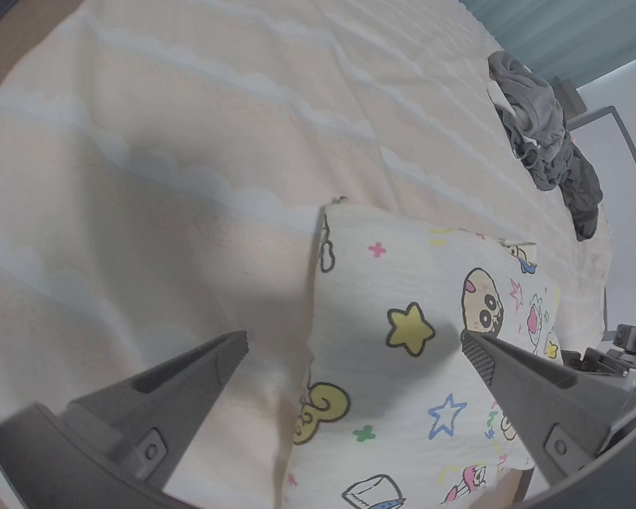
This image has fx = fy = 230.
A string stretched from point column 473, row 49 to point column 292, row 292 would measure 65.0 centimeters.
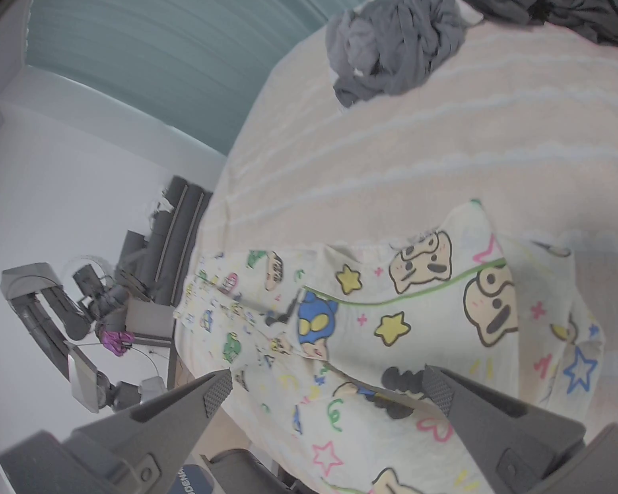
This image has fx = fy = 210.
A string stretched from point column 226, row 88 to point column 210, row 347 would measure 194.0 centimeters.
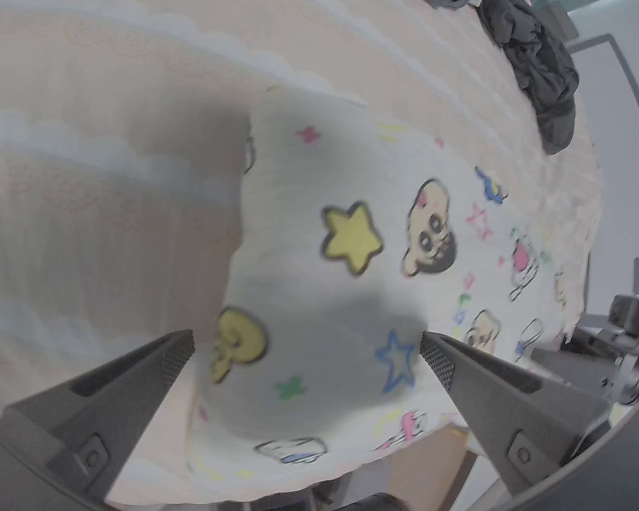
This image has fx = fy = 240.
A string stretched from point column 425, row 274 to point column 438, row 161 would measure 5.7 centimeters.
